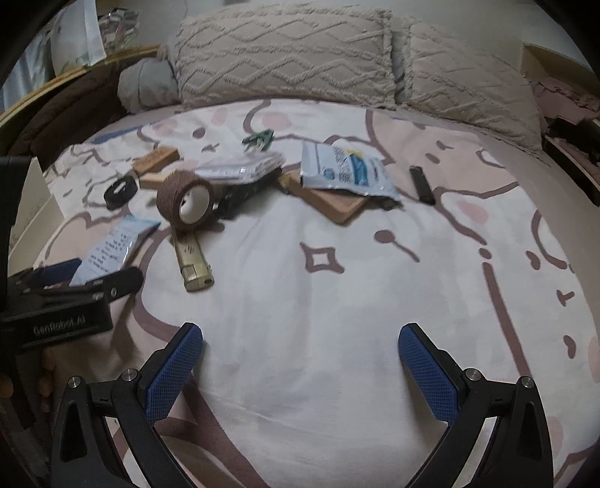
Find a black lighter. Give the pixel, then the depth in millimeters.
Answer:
(422, 184), 225 millimeters

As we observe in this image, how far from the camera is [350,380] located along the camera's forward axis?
0.101 metres

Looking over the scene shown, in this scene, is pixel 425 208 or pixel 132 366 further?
pixel 425 208

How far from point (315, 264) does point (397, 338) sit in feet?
0.226

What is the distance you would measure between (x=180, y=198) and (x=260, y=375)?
12.1cm

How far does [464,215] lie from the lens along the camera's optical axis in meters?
0.192

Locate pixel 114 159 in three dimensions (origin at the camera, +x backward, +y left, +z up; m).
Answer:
(-0.299, 0.355, 0.187)

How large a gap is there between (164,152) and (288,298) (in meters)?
0.290

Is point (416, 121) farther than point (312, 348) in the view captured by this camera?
Yes

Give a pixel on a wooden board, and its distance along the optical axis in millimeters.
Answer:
(334, 201), 179 millimeters

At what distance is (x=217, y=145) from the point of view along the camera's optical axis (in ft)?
0.937

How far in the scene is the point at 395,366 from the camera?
0.345ft

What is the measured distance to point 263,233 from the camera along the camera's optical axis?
0.549 feet

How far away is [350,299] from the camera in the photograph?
13.1 cm

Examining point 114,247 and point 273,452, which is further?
point 114,247

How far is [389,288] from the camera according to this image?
0.136m

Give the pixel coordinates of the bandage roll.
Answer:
(186,199)

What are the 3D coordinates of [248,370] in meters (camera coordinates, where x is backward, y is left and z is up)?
(-0.104, 0.027, -0.056)

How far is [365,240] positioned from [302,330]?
0.270 ft

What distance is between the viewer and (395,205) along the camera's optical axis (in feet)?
0.652
